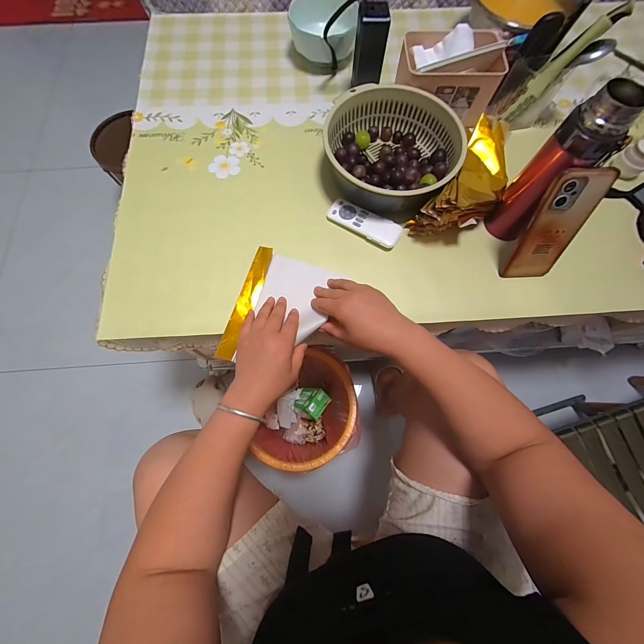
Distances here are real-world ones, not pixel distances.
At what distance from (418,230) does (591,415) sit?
837mm

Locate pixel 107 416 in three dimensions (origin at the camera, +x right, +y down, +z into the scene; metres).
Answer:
(-0.780, 0.344, 1.063)

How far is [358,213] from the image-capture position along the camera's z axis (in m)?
0.495

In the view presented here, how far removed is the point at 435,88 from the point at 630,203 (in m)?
0.398

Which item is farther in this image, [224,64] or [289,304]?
[224,64]

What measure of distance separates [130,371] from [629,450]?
147.8 cm

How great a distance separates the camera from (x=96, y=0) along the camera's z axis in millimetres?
1545

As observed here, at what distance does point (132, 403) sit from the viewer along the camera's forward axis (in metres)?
1.115

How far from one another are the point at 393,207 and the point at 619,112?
27.3cm

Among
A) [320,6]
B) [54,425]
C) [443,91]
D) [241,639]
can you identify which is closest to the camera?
[241,639]

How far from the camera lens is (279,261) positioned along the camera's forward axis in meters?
0.478

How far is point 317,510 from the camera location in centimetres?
78.3

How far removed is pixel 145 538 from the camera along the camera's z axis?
31.4 centimetres

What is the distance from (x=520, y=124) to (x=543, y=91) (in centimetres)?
7.3

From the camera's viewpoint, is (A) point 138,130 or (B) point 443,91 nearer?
(B) point 443,91

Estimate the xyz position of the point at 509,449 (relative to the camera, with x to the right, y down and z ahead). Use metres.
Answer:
(0.211, 0.143, 0.329)

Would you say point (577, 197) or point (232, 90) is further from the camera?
point (232, 90)

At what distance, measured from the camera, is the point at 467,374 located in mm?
354

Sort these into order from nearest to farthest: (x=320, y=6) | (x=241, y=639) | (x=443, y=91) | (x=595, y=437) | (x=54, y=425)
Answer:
(x=241, y=639) < (x=443, y=91) < (x=320, y=6) < (x=595, y=437) < (x=54, y=425)

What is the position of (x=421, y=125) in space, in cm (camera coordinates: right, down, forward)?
(18.1, -35.6, 52.9)

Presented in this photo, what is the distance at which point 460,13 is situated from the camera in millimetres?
677

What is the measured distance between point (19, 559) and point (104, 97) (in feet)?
6.891

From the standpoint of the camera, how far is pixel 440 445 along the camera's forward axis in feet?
1.383
